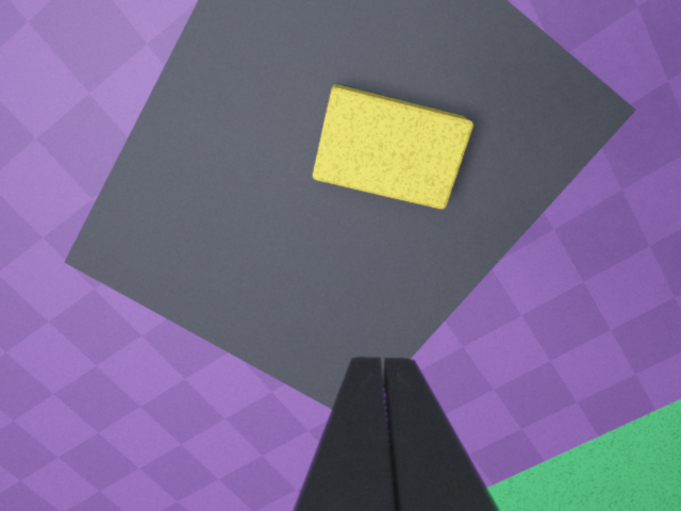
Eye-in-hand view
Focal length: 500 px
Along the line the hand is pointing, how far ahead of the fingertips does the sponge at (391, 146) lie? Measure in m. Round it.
0.22 m along the approach axis.
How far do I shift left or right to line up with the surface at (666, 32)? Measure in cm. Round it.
19 cm right, approximately.
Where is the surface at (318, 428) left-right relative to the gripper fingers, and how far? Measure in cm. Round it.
From here, 4 cm left.
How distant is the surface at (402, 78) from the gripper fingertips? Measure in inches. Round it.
Distance is 10 in.
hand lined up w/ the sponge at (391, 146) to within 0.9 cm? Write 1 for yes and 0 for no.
0
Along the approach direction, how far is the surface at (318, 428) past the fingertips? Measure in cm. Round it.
Estimated 25 cm.
